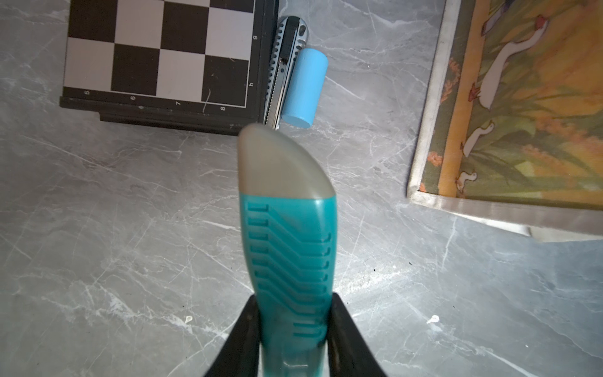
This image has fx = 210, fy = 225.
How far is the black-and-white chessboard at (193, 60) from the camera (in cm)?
16.2
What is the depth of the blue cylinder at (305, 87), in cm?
19.0
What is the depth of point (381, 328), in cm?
21.4
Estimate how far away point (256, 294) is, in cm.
7.6
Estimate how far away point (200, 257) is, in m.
0.204
